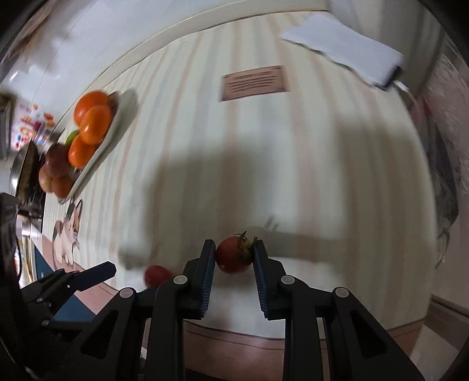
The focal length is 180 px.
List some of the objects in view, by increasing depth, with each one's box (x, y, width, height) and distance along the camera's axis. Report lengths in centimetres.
- orange fruit: [80, 105, 32, 40]; 19.6 cm
- white plate: [58, 91, 65, 114]; 24.5 cm

